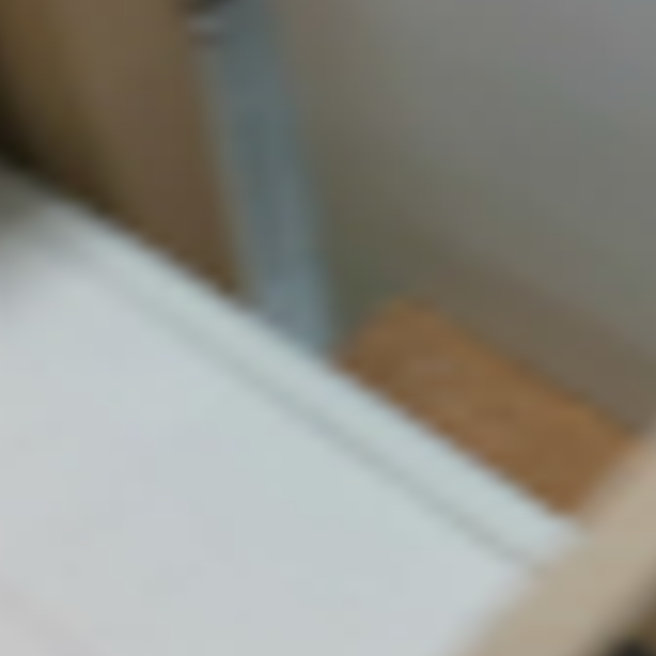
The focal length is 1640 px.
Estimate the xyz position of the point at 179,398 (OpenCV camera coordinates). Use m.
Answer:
(-0.032, 0.015, 0.355)

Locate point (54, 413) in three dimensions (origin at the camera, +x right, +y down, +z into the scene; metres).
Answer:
(-0.058, 0.018, 0.356)

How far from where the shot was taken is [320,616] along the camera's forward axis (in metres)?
0.315

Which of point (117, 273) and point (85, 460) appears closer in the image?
point (85, 460)

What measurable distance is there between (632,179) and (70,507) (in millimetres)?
162

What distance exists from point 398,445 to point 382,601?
0.037 m

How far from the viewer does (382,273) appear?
512 millimetres

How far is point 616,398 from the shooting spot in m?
0.456

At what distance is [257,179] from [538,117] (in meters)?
0.510

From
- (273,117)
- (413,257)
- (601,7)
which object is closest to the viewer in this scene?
(601,7)

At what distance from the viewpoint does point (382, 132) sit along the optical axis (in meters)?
0.470

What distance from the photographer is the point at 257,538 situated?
0.328m

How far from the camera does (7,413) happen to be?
35.7cm

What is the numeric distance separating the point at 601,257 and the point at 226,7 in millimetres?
654

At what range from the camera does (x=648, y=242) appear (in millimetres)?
415

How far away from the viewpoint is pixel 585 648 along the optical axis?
0.236 m

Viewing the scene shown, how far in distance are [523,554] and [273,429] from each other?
61mm

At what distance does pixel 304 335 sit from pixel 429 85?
15.52 inches

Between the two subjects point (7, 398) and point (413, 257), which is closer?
point (7, 398)

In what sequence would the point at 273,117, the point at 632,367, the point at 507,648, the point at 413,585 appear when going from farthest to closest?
the point at 273,117, the point at 632,367, the point at 413,585, the point at 507,648

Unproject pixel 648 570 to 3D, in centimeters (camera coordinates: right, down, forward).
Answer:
(4.7, 3.6, 24.3)

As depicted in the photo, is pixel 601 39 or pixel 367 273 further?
pixel 367 273

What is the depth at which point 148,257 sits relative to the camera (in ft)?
1.257
